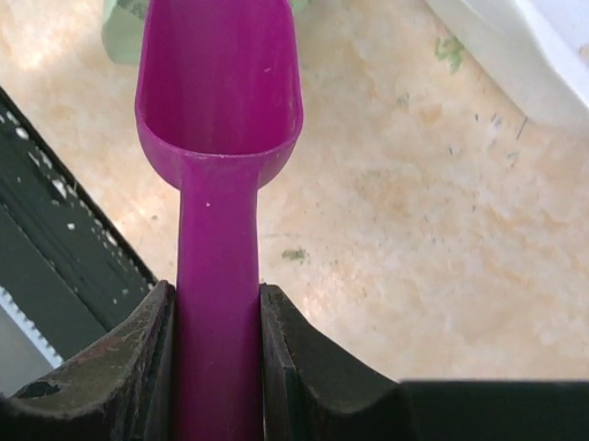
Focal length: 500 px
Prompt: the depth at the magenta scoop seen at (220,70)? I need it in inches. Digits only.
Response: 7.3

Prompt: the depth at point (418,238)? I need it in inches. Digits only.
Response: 17.7

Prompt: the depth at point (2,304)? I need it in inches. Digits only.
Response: 17.4

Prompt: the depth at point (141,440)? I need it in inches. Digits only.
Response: 2.7

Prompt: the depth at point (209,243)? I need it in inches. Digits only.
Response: 5.3

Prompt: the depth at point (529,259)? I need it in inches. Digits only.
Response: 17.9

